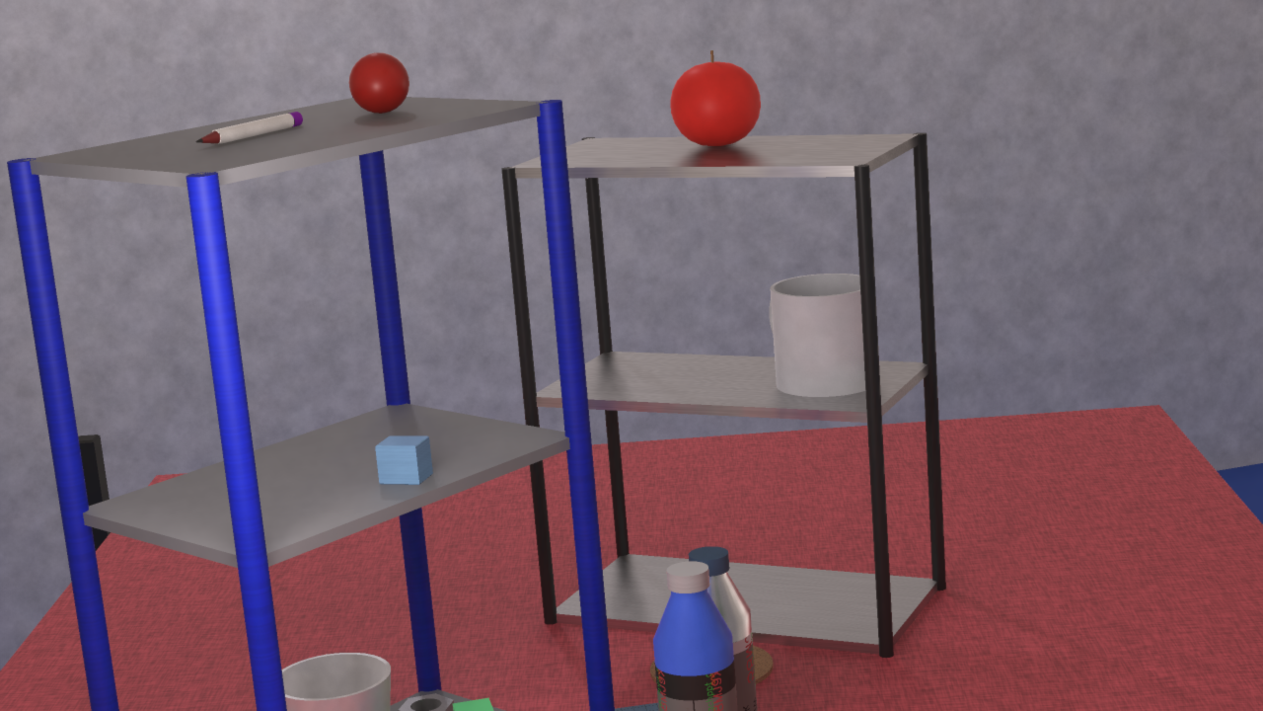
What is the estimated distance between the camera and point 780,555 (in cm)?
197.0

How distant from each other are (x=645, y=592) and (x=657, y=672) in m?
0.415

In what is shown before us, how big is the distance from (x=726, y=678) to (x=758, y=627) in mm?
322

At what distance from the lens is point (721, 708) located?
1455 millimetres

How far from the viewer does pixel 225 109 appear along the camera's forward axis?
13.386ft

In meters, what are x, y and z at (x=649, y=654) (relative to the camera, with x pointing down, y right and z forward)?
(0.256, 0.016, 1.757)

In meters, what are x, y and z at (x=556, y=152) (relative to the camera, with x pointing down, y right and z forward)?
(-0.144, -0.054, 1.450)

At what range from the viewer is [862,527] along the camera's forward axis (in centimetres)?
202.8

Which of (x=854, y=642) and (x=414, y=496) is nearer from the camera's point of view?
(x=414, y=496)

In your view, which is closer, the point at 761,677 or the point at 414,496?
the point at 414,496

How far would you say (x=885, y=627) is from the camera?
5.587 ft

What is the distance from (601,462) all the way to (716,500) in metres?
0.206

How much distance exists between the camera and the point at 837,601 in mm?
1817

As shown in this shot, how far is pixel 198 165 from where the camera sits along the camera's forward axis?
50.17 inches

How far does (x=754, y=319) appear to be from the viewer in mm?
4477

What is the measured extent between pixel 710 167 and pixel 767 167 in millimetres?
49

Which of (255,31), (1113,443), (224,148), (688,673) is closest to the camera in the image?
(224,148)
